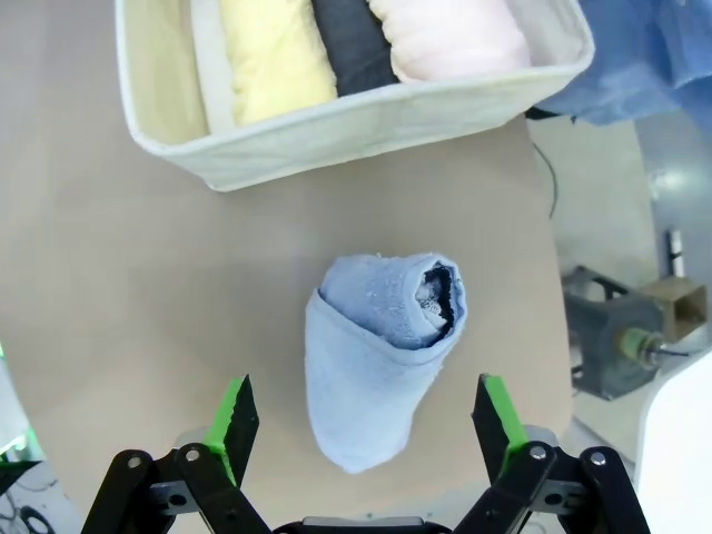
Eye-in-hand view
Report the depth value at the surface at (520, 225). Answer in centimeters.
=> Around 35.3 centimeters.
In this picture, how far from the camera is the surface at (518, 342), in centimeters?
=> The depth is 36.5 centimeters.
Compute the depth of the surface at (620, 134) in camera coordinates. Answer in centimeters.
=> It's 127.3 centimeters away.
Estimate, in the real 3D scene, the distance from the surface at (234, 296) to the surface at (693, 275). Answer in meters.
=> I get 1.935 meters.
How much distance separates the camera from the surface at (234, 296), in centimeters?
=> I'd say 33.8 centimeters.
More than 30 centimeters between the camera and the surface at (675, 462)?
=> yes
